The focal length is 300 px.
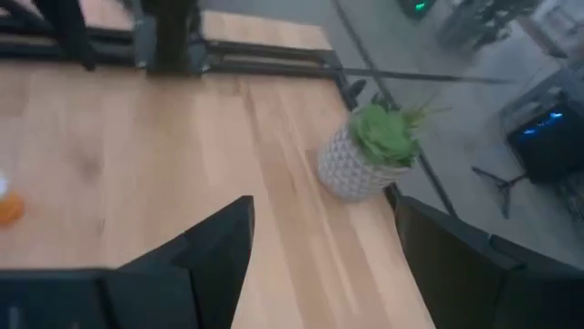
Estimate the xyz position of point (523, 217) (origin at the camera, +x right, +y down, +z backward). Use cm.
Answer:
(175.6, 39.6, -223.3)

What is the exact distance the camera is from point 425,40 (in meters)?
3.123

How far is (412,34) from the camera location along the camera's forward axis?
10.103 feet

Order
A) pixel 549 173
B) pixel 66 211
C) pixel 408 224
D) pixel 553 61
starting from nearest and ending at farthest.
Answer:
1. pixel 408 224
2. pixel 66 211
3. pixel 549 173
4. pixel 553 61

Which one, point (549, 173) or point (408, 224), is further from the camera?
point (549, 173)

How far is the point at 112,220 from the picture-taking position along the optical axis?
0.386 meters

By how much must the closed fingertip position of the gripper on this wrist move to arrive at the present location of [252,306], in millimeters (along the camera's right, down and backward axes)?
(-65, 172, -288)

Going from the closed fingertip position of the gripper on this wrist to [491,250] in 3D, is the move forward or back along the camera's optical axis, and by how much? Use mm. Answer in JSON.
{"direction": "back", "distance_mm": 46}

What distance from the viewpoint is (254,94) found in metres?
0.591

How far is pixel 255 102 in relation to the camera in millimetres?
581

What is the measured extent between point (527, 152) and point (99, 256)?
3064 millimetres

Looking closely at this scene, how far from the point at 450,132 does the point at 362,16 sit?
1.386 metres

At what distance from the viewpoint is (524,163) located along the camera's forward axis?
98.12 inches

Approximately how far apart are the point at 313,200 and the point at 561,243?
8.863 feet

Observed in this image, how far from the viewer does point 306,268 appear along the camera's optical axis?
45.2cm

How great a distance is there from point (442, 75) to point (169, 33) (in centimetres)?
297.4

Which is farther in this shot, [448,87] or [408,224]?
[448,87]

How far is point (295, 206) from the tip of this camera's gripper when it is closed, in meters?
0.393

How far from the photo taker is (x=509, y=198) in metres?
2.258

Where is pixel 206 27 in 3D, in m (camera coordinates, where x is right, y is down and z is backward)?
(-0.179, -0.286, -0.616)

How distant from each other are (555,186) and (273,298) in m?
3.221

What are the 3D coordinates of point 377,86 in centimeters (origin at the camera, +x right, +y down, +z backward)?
(67.6, -62.5, -236.2)

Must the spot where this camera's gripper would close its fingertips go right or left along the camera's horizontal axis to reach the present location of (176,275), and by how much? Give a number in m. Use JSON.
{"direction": "left", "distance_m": 0.035}

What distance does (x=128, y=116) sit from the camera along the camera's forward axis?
1.533ft

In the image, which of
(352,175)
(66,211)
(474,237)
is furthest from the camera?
(352,175)

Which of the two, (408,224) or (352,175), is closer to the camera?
(408,224)
